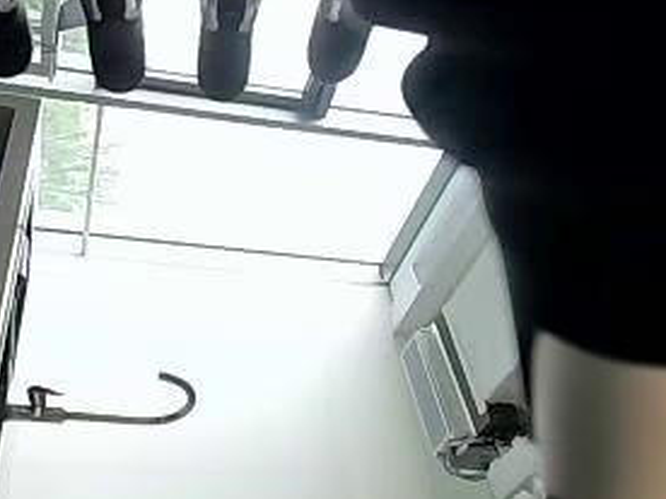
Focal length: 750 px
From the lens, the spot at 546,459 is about 3 in away.
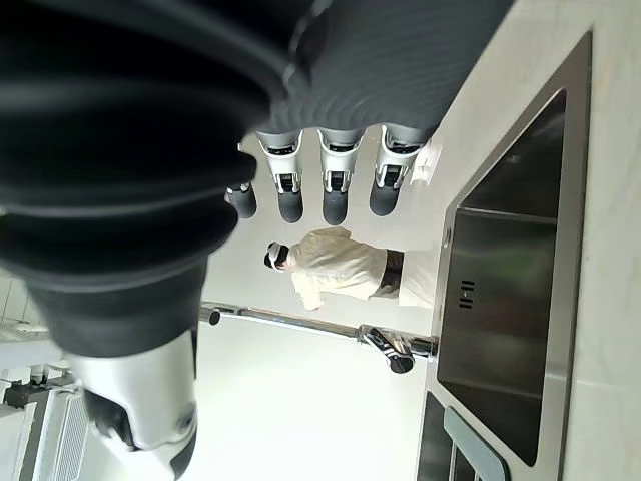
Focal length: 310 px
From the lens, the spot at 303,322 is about 24 in away.
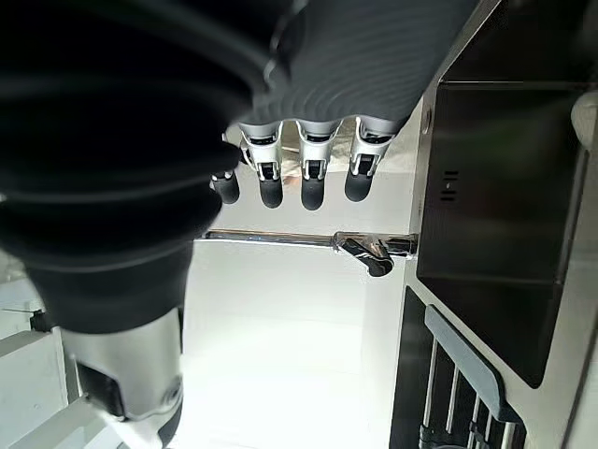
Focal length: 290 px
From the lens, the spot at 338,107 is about 3 in away.
